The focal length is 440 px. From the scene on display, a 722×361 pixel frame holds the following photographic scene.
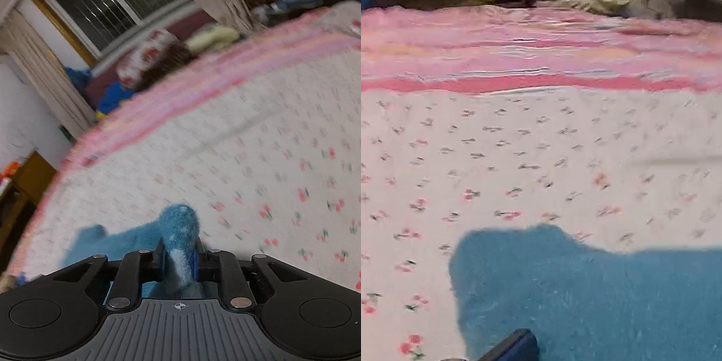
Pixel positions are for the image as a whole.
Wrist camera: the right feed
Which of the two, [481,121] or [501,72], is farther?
[501,72]

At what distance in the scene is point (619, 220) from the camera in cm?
33.8

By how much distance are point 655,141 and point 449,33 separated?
20.91 inches

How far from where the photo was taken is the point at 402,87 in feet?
1.847

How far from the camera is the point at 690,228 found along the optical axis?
333mm

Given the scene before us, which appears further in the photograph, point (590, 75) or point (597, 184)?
point (590, 75)

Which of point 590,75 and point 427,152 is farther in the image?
point 590,75

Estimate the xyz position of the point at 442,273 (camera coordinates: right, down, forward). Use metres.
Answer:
(-0.066, 0.058, 0.279)

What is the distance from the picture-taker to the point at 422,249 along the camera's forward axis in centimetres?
29.8

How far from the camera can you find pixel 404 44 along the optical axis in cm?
74.3

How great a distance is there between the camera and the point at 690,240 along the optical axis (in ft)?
1.049

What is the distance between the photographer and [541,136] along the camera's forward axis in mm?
459

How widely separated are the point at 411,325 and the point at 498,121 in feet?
0.937

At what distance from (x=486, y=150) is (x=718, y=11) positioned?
147.1 centimetres

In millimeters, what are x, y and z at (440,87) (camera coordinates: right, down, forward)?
(-137, -123, 564)

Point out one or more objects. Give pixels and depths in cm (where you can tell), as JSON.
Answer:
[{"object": "pink striped blanket", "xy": [532, 59], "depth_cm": 68.5}, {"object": "blue fleece garment", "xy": [680, 319]}, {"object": "bed", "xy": [414, 183], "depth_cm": 37.4}]

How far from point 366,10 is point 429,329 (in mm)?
1589

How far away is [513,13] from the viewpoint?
1051 mm
